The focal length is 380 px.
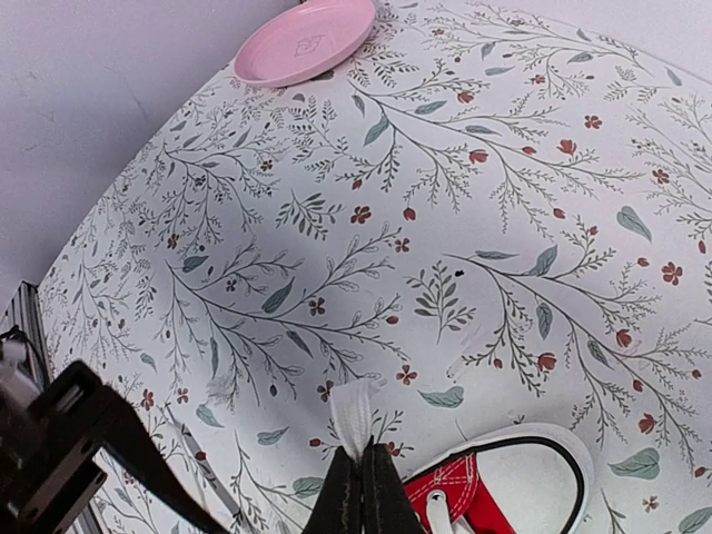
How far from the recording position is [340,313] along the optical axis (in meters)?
0.265

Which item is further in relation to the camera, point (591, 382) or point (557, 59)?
point (557, 59)

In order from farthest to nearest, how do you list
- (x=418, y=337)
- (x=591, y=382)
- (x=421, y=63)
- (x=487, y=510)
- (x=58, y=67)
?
1. (x=58, y=67)
2. (x=421, y=63)
3. (x=418, y=337)
4. (x=591, y=382)
5. (x=487, y=510)

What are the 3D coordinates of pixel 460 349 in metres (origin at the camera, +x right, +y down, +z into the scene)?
(0.064, 0.053, 0.226)

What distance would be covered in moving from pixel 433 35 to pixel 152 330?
431 millimetres

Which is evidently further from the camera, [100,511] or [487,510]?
[100,511]

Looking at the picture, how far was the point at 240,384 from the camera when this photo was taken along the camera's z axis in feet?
0.876

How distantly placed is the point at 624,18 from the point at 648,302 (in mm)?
294

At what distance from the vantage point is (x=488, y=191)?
0.266 m

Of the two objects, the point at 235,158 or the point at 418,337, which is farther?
the point at 235,158

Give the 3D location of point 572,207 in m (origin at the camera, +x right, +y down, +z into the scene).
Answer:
(0.152, -0.041, 0.238)

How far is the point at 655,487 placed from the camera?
14.5 cm

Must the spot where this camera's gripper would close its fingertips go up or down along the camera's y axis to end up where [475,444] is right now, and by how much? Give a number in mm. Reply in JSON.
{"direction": "down", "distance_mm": 37}

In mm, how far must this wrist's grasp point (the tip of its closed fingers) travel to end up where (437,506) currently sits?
91

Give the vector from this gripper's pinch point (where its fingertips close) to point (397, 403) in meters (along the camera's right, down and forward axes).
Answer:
(0.024, 0.034, 0.131)

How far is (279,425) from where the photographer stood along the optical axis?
0.796 ft

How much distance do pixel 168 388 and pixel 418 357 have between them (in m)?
0.213

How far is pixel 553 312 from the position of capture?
0.215 meters

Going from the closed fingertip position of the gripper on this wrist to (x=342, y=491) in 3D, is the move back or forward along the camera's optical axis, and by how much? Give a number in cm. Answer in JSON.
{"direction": "back", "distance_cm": 2.4}

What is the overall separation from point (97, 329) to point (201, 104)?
33.2 centimetres

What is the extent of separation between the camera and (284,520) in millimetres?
211

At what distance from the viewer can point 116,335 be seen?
1.109 feet

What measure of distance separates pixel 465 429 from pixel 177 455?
0.734ft

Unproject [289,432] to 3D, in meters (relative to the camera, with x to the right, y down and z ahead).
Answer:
(-0.046, 0.114, 0.239)

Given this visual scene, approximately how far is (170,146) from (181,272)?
0.717ft

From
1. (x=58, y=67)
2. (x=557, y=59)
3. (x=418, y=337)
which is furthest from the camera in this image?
(x=58, y=67)

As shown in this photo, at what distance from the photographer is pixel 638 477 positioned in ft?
0.502
